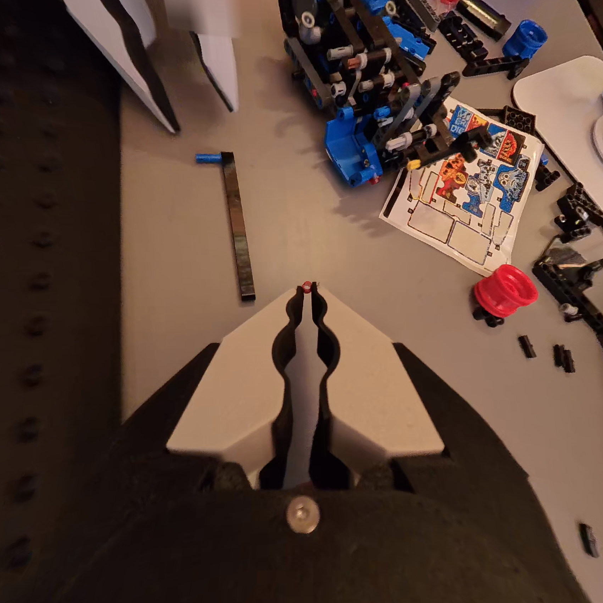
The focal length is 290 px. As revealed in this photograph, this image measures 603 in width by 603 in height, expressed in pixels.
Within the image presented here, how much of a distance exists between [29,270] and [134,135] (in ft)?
0.359

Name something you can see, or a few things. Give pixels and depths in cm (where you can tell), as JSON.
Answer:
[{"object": "black beam", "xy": [238, 226], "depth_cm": 18.1}, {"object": "small red pin", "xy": [307, 287]}, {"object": "red wheel hub", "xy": [506, 289], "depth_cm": 17.8}, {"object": "sticker sheet", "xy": [460, 211], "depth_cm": 22.4}, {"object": "model", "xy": [364, 96], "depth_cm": 18.9}]

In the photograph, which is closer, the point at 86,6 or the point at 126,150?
the point at 86,6

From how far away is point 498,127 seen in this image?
0.252 meters

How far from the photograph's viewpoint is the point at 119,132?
7.49 inches

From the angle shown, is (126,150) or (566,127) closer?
(126,150)

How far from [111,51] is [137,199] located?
0.073m

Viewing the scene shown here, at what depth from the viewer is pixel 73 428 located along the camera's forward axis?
12.1cm

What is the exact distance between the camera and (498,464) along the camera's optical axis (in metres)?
0.058

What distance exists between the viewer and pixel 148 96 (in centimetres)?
17.2

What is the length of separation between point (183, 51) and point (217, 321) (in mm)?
205

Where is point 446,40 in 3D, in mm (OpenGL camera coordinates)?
(140, 249, -288)

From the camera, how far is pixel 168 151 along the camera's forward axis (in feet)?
0.634

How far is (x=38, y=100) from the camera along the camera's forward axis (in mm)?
164

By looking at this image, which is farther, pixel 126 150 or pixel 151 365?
pixel 126 150

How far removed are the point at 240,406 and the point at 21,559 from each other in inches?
4.59

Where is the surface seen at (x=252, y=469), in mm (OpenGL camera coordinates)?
(-12, -43, -70)

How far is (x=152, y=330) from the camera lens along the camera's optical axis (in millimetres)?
157
